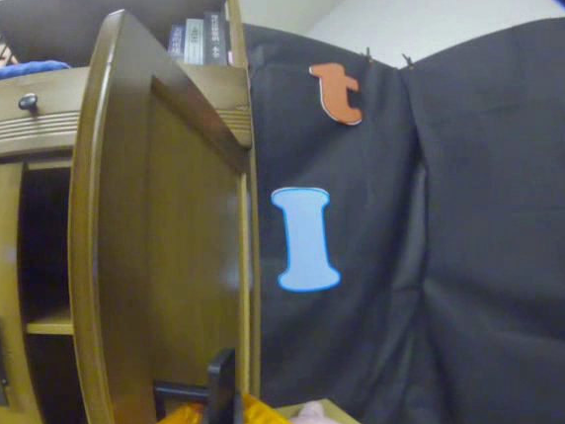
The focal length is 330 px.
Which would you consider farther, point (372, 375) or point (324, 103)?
point (324, 103)

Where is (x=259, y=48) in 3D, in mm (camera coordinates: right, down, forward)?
(-44, -627, 937)

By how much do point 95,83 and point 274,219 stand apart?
2.206ft

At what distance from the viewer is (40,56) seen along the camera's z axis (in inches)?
23.71

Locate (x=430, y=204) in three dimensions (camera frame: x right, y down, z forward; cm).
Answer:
(49.7, -4.9, 98.5)

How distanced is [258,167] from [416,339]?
0.780 m

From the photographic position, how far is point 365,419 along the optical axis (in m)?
0.797

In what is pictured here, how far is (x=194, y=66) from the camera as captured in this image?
1.230 feet

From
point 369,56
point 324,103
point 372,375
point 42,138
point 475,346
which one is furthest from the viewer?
point 369,56

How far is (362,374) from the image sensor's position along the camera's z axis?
810mm

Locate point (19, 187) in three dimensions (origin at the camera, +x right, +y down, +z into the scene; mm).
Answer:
(-284, -48, 261)

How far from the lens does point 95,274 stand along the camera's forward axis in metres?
0.111

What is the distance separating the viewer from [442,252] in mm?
911

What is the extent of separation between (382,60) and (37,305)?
1493 millimetres

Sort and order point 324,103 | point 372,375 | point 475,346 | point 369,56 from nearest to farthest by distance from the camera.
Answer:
point 475,346 → point 372,375 → point 324,103 → point 369,56

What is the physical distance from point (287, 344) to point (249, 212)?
52.8cm

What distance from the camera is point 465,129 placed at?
91.2cm

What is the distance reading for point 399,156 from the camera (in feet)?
3.273

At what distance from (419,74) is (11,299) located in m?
1.445

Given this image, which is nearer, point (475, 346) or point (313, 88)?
point (475, 346)

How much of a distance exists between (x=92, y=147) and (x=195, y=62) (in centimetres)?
46.8

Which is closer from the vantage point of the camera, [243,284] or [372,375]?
[243,284]

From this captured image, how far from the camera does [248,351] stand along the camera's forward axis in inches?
13.00
